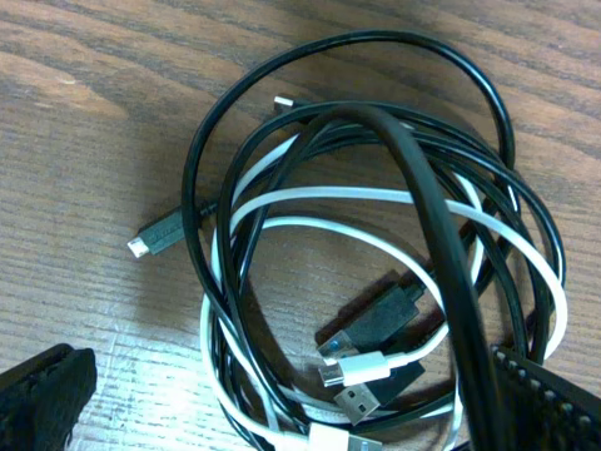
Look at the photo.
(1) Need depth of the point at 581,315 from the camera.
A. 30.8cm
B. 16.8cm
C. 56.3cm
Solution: B
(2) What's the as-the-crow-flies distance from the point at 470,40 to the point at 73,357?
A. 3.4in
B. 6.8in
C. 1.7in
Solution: B
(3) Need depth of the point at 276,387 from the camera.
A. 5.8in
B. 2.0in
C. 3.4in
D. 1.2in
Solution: A
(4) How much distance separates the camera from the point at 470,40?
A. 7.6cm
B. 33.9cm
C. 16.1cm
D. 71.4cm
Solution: C
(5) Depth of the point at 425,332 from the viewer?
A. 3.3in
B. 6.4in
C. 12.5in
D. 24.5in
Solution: B
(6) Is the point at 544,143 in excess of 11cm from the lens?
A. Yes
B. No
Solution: A
